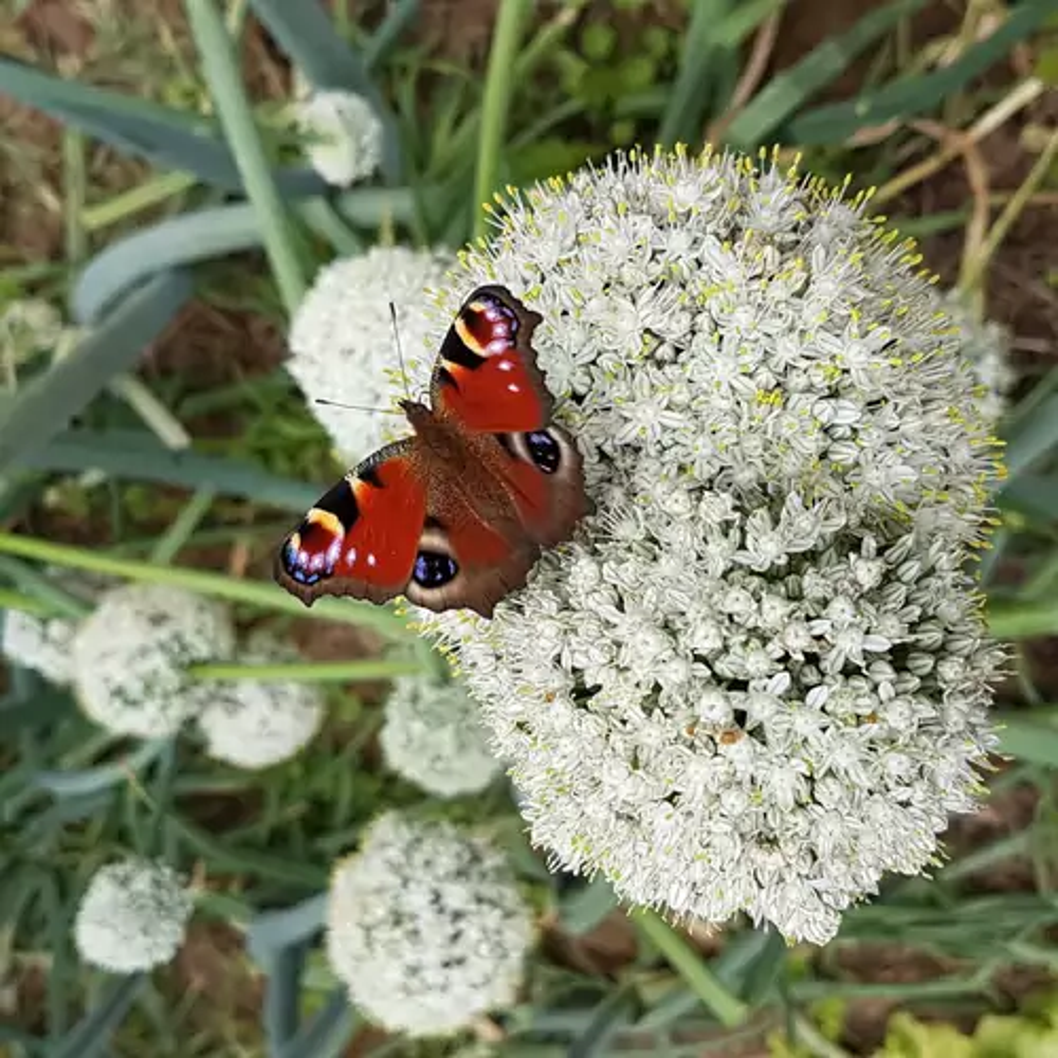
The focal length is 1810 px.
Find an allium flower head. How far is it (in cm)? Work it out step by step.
Position in the image: (739, 546)
Opposite edges: (707, 153), (771, 921)
Size in the image = sqrt((771 - 707)^2 + (921 - 153)^2) = 771 px
True size ≈ 12.6 cm
Depth = focal length * true size / size in the image = 1810 * 12.6 / 771 = 29.6 cm
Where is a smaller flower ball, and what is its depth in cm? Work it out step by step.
Position in the image: (426, 927)
Opposite edges: (384, 815), (464, 1027)
Size in the image = sqrt((464 - 384)^2 + (1027 - 815)^2) = 227 px
True size ≈ 5.1 cm
Depth = focal length * true size / size in the image = 1810 * 5.1 / 227 = 40.7 cm
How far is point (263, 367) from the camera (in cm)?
50.0
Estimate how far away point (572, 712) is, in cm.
29.8
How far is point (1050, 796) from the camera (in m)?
0.434
